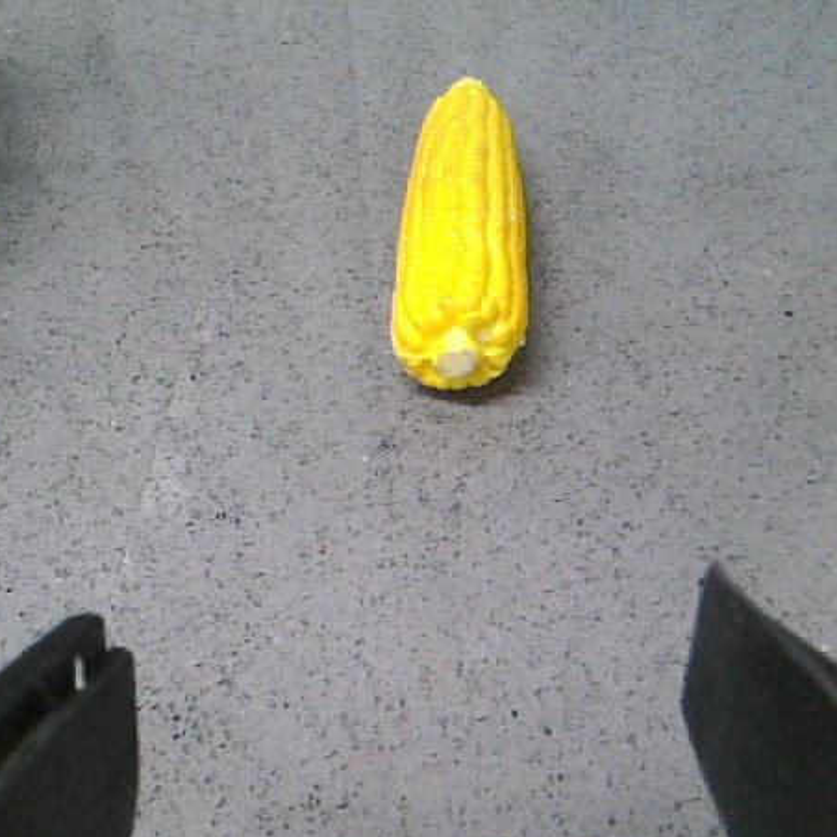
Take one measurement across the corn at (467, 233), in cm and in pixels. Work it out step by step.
Real size ≈ 4.6 cm
Endpoints: (400, 233), (524, 233)
Size in the image = 524 − 400 = 124 px
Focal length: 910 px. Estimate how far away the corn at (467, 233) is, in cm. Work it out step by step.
Distance from the camera = focal length × real size ÷ size in the image = 910 × 4.6 ÷ 124 = 33.8 cm
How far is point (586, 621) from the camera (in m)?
0.284
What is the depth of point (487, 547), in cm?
30.2
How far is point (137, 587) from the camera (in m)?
0.297
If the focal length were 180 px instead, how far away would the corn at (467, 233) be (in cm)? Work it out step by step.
Distance from the camera = focal length × real size ÷ size in the image = 180 × 4.6 ÷ 124 = 6.7 cm
